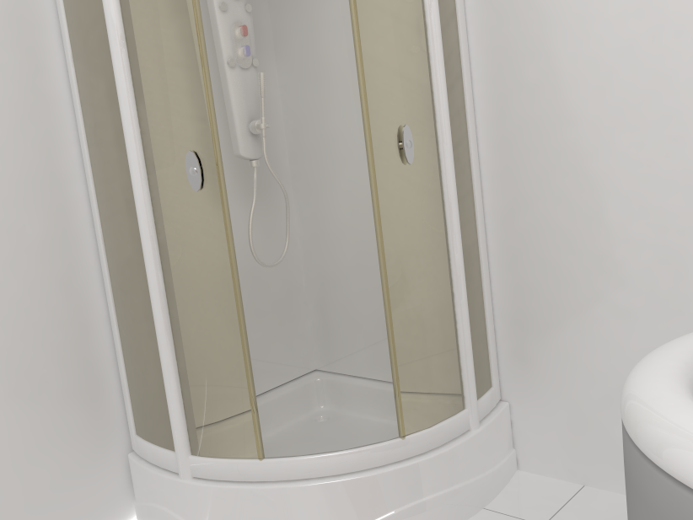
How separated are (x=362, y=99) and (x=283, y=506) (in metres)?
1.13

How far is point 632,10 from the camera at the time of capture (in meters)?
1.96

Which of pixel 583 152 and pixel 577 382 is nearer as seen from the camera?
pixel 583 152

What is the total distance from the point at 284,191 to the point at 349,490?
1026mm

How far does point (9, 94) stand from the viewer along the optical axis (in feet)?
7.00

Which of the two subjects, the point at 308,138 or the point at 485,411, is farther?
the point at 308,138

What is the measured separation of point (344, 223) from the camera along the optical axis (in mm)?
2788

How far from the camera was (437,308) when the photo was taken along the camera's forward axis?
7.12ft

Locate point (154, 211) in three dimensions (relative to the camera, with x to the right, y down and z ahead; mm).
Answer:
(-529, -133, 2060)

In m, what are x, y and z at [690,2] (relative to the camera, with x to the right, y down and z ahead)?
(0.86, -0.65, 1.87)

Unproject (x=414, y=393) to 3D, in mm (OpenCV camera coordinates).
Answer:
(193, 378, 2130)

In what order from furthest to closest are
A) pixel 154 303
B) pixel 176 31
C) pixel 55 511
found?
pixel 55 511
pixel 154 303
pixel 176 31

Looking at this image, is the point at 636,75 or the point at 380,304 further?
the point at 380,304

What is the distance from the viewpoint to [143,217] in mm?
2055

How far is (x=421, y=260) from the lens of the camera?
211 cm

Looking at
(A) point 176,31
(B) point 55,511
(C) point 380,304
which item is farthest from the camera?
(C) point 380,304

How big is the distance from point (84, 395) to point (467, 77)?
1539mm

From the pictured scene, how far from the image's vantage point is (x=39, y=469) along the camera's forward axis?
2.23 meters

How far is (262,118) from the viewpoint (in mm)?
2475

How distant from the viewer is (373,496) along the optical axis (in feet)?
6.85

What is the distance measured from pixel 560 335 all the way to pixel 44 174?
5.34 ft

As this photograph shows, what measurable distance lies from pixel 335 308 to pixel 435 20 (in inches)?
48.4

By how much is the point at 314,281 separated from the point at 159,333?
3.09 feet
